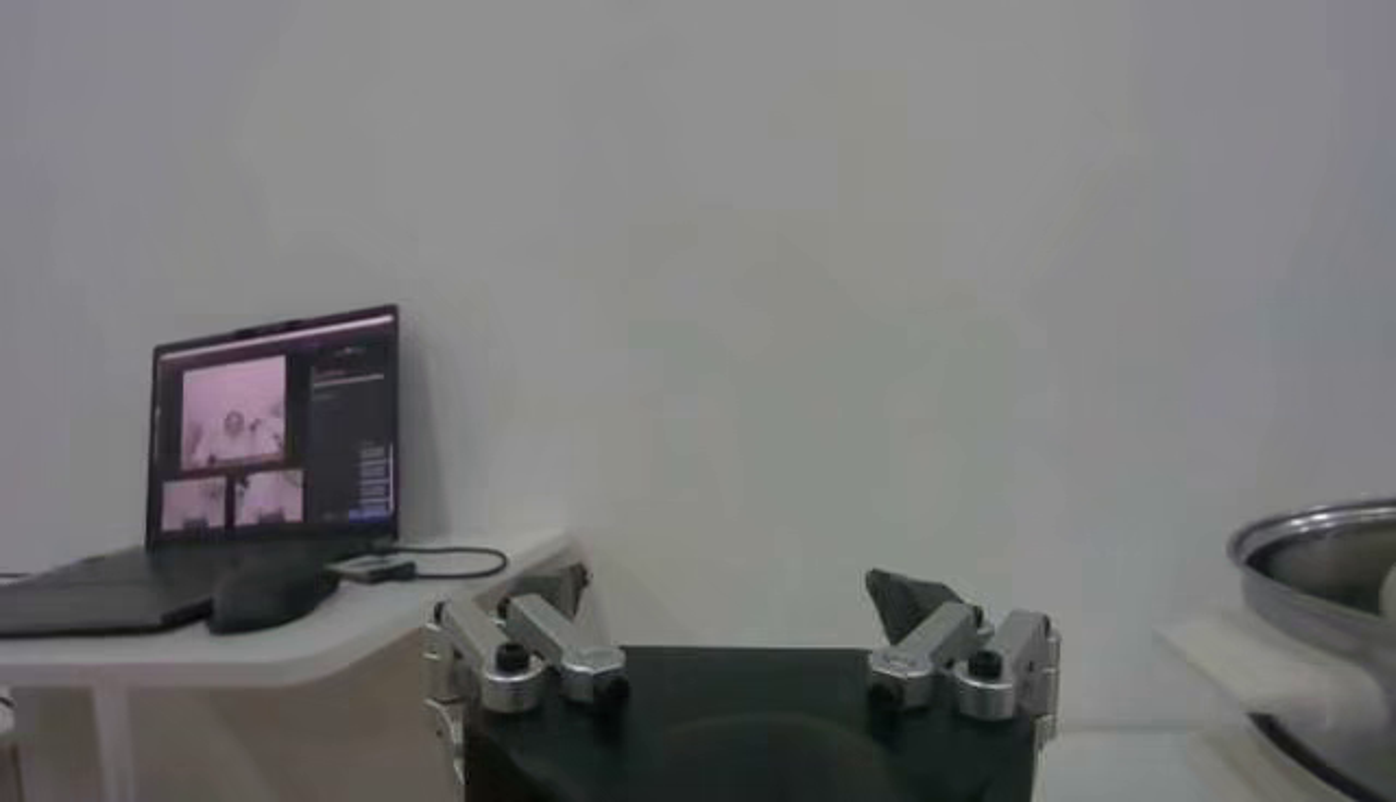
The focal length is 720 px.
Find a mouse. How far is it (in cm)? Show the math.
Position in the image: (269, 593)
Endpoints: (214, 603), (333, 590)
Apparent size = √((333 − 214)² + (603 − 590)²) = 120 px
Actual size ≈ 7.8 cm
Distance = focal length × actual size / apparent size = 720 × 7.8 / 120 = 46.8 cm
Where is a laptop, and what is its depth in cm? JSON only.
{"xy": [273, 397], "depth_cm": 78.0}
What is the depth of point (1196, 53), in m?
0.592
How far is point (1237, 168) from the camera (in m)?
0.583
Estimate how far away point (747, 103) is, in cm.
68.6
